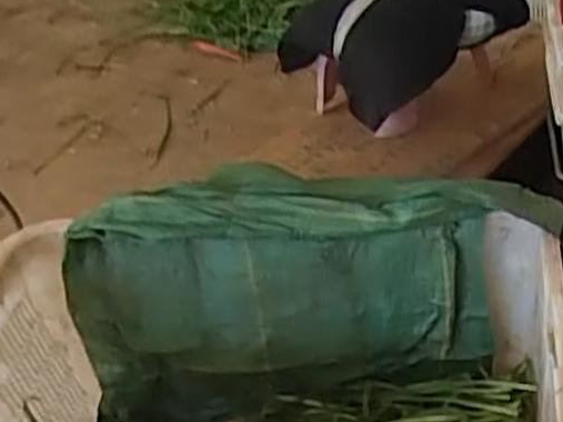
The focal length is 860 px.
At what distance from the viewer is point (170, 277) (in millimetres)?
1063

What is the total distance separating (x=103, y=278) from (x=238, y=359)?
193 millimetres

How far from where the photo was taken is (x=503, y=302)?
107.8 centimetres

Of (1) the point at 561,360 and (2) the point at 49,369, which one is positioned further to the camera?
(2) the point at 49,369

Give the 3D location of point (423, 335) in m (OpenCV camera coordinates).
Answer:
(0.183, 0.163, 1.105)

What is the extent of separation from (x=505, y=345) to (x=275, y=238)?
1.137 ft

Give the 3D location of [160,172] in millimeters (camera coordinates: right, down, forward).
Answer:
(-234, -72, 1875)

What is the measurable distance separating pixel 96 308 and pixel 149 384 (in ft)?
0.482

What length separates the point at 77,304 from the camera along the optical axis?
1095 mm

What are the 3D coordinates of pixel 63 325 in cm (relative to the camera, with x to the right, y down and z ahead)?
(-26.3, 14.8, 115.5)

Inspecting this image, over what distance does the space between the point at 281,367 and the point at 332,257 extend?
187mm

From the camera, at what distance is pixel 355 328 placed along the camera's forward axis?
1111 mm

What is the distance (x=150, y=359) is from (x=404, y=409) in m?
0.326

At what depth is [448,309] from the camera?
1076 mm

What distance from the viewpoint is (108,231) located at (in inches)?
40.70

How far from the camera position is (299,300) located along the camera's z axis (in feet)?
3.565

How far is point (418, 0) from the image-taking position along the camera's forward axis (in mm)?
1299

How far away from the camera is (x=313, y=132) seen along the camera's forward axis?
144.9cm

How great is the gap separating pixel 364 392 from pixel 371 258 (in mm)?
213

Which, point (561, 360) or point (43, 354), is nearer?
point (561, 360)
